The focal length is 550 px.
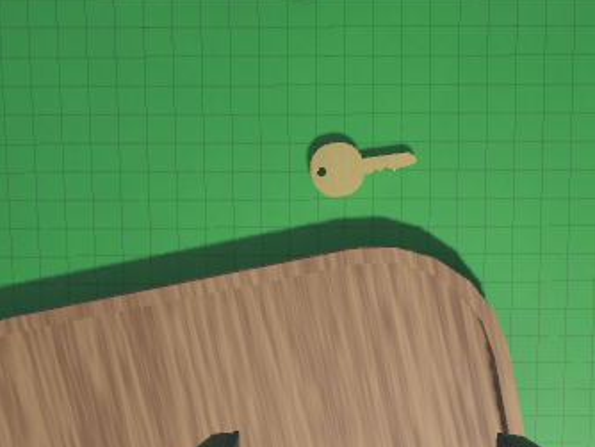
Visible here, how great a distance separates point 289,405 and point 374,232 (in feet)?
0.272

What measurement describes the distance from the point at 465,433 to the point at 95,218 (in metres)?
0.183

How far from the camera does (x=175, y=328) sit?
0.237 meters

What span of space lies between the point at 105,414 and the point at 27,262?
0.239ft

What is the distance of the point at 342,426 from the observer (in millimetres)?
234

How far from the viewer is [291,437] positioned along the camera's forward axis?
236 mm

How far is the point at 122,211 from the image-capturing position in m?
0.239

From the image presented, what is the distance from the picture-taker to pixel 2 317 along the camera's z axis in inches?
9.66

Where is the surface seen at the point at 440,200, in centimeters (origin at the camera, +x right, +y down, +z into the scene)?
(6.1, -1.0, 22.9)

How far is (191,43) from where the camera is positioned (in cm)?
23.3

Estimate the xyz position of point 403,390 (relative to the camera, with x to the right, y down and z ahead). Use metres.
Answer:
(0.046, 0.072, 0.231)

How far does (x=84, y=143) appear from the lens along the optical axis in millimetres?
238

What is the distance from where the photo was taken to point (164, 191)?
0.777 feet

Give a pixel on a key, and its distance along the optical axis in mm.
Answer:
(350, 168), 227 mm

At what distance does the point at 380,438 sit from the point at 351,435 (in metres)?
0.012
